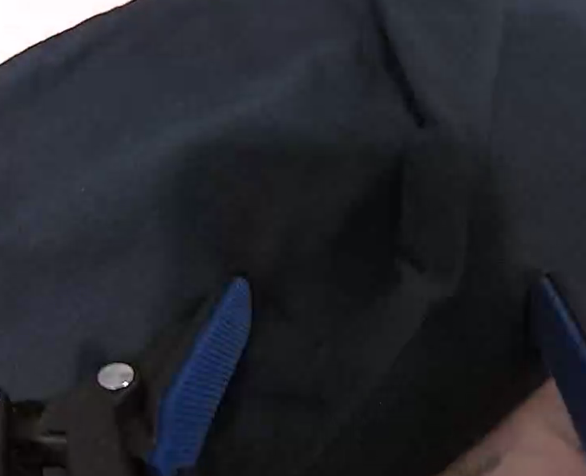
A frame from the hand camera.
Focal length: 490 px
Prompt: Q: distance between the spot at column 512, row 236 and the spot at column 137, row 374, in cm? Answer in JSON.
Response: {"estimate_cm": 9.8}

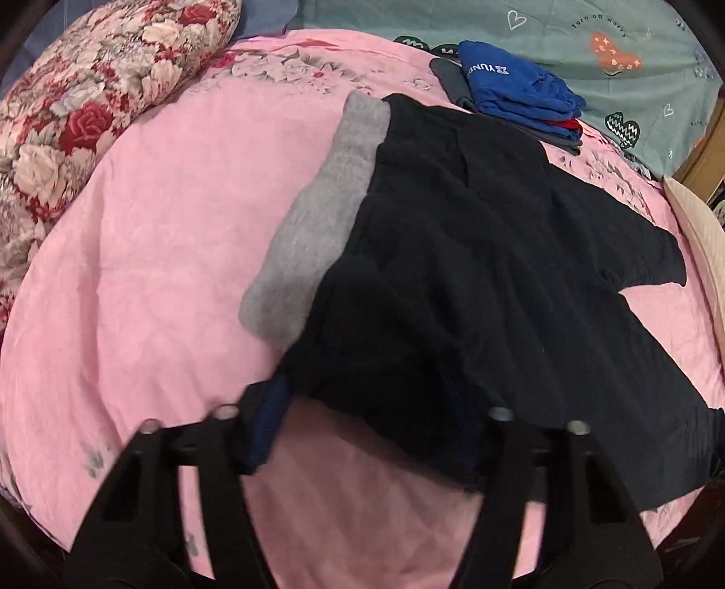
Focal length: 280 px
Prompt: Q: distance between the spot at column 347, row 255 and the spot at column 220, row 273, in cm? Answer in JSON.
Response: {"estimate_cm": 7.3}

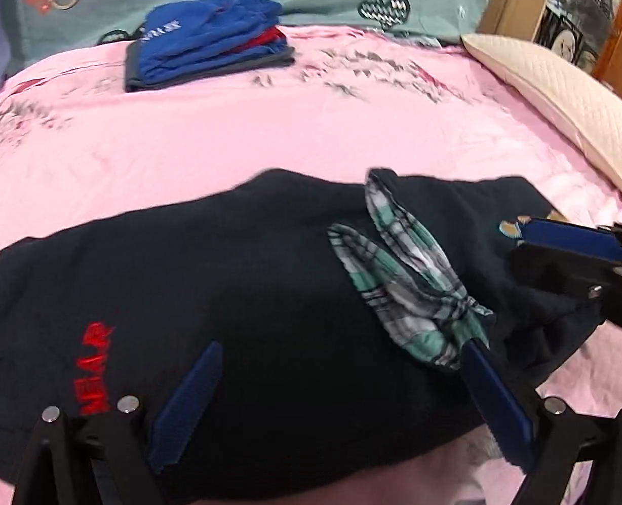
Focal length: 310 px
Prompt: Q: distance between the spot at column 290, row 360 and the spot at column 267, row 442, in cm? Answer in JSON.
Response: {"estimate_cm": 3.8}

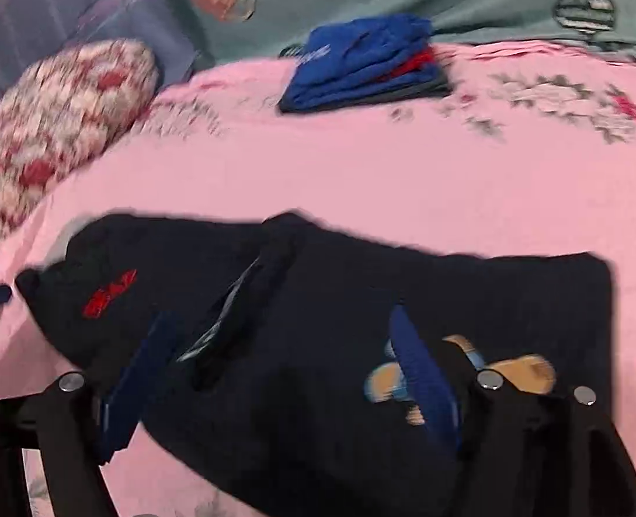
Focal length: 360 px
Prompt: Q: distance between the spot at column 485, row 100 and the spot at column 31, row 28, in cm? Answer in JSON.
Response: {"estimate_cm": 128.5}

